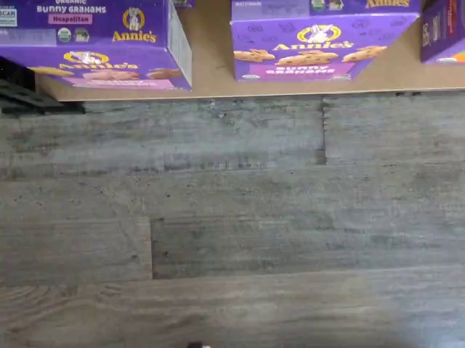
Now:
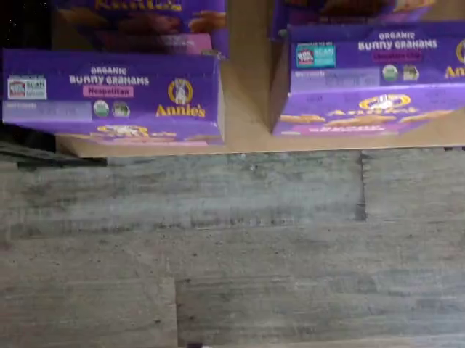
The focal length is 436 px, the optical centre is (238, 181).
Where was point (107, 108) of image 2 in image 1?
[70, 34]
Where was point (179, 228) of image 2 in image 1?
[153, 171]
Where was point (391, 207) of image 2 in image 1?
[349, 152]
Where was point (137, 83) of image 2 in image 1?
[96, 11]
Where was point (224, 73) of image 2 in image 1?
[191, 22]
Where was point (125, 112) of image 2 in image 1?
[85, 37]
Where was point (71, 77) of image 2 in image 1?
[38, 6]
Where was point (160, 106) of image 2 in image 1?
[115, 32]
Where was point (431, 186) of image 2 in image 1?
[386, 132]
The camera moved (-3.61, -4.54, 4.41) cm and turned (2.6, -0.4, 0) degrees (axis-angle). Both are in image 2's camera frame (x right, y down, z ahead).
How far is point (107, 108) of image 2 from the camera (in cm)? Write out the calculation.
Same point in image 1: (70, 34)
Lens distortion: small
With the camera's turn undone = (70, 34) rotated by (-2.6, 0.4, 0) degrees = (76, 56)
Parallax in y = 56 - 108 = -52 px
Pixels from centre = 56 - 181 = -125 px
Depth = (focal length · move down - pixels from centre · move ahead) / parallax = (436 · (-4.54) - (-125) · 4.41) / (-52) = (-1979.44 - (-551.25)) / (-52) = -1428.19 / (-52) = 27.5 cm
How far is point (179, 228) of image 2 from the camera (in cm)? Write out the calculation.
Same point in image 1: (153, 171)
Lens distortion: small
With the camera's turn undone = (153, 171) rotated by (-2.6, 0.4, 0) degrees = (156, 191)
Parallax in y = 191 - 228 = -37 px
Pixels from centre = 191 - 181 = 10 px
Depth = (focal length · move down - pixels from centre · move ahead) / parallax = (436 · (-4.54) - 10 · 4.41) / (-37) = (-1979.44 - 44.1) / (-37) = -2023.54 / (-37) = 54.7 cm
